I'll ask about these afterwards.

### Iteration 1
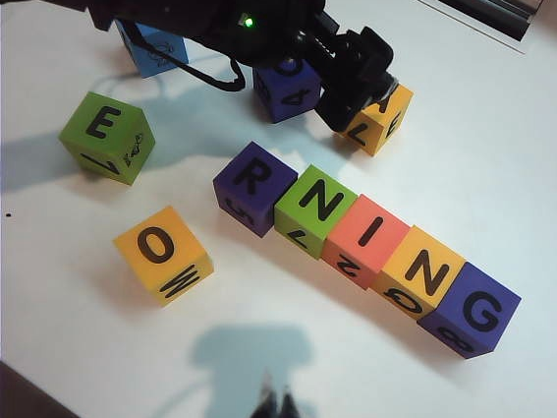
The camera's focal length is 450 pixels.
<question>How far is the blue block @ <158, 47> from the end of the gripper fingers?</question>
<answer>Roughly 42.2cm.</answer>

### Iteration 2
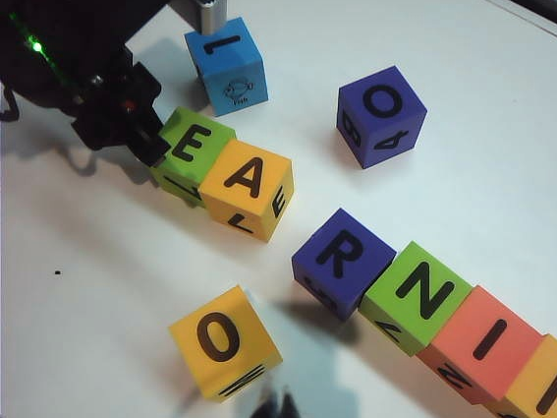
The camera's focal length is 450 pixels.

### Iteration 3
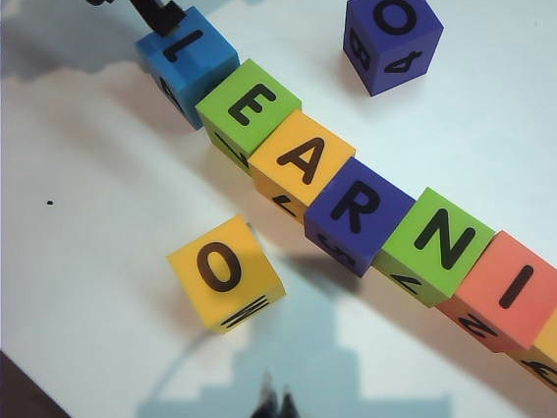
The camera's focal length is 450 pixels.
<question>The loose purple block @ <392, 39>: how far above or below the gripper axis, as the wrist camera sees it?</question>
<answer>Target offset 3.4cm up.</answer>
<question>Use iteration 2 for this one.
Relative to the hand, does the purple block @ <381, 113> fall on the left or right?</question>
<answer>Hmm, right.</answer>
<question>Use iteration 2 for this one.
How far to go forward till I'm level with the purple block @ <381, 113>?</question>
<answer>27.7cm along the approach axis.</answer>
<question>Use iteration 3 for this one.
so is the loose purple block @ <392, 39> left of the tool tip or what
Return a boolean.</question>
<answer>False</answer>
